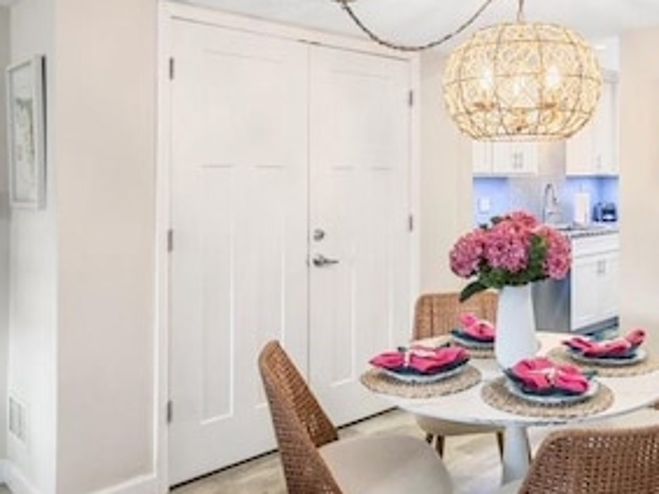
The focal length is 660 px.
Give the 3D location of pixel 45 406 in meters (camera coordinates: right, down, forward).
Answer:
(-1.10, 0.62, 3.01)

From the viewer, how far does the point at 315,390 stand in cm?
368

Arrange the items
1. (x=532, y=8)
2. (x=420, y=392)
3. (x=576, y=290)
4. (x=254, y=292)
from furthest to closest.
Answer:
(x=576, y=290), (x=254, y=292), (x=532, y=8), (x=420, y=392)

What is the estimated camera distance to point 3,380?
3.44 metres

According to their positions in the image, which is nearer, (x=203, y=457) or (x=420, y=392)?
(x=420, y=392)

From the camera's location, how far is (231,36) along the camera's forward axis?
3190 mm

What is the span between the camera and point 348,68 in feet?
11.8

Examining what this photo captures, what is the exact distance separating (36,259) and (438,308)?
5.63 feet

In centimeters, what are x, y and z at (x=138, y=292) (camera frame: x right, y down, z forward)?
(-78, 18, 307)

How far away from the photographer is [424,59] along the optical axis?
3.91 metres

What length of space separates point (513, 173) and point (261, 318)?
2.80m

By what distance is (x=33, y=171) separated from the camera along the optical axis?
2959 millimetres

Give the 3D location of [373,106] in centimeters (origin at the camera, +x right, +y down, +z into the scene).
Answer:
(27, -81, 373)

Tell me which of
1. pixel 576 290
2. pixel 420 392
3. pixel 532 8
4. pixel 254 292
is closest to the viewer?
pixel 420 392

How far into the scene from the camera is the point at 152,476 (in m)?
3.17

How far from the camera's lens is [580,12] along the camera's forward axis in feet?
9.36

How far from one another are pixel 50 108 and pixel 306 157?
3.87 ft

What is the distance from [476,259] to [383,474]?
0.71 m

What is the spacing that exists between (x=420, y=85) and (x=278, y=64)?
0.99 m

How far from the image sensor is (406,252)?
3.95 metres

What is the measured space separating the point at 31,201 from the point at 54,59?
61 centimetres

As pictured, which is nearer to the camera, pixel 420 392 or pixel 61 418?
pixel 420 392

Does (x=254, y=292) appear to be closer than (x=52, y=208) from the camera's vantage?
No
